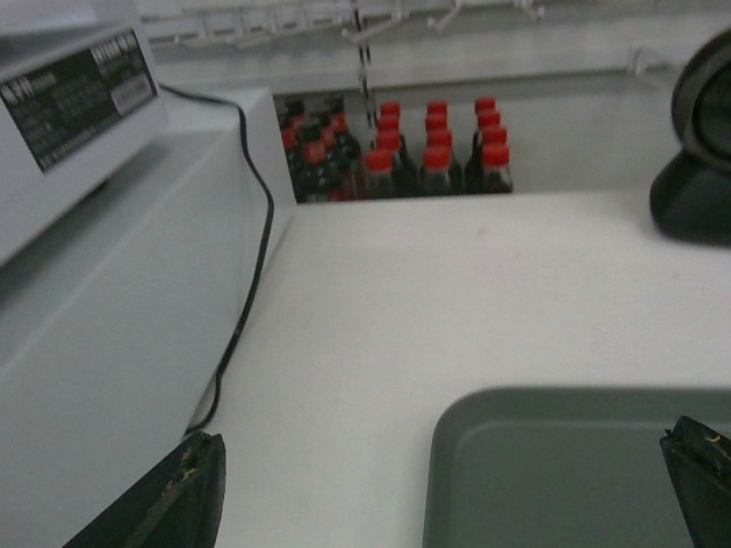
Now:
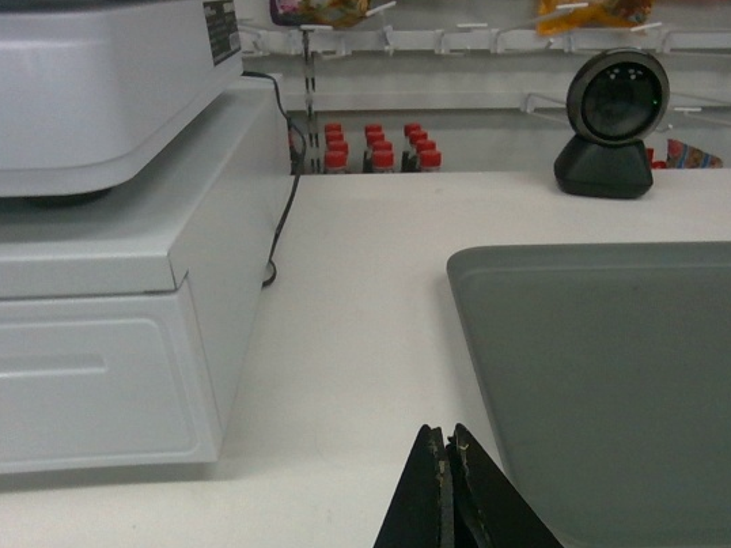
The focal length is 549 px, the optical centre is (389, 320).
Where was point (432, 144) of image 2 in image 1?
[503, 133]
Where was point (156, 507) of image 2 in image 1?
out of view
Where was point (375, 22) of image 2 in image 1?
out of view
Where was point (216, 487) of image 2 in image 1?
out of view
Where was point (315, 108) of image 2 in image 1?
[371, 84]
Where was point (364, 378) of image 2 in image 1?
out of view
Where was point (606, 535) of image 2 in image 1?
out of view
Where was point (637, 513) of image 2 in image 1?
out of view
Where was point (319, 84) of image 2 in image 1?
[375, 55]
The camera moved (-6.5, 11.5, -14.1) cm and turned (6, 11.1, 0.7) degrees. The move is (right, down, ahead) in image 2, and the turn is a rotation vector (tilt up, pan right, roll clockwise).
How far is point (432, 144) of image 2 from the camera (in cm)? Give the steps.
Match in image 1: (503, 133)
Lens distortion: small
Without the rotation = (503, 133) rotated by (-6, -11.1, -0.7) degrees = (391, 198)
Parallax in y = 198 − 144 = 54 px
Pixels from centre = 198 − 320 = -122 px
Depth = (focal length × move down − pixels from centre × move ahead) ÷ parallax = (549 × 11.5 − (-122) × (-14.1)) ÷ 54 = (6313.5 − 1720.2) ÷ 54 = 4593.3 ÷ 54 = 85.1 cm
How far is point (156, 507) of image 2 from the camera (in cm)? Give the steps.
Match in image 1: out of view, so can't triangulate
Estimated depth ≈ 22.6 cm
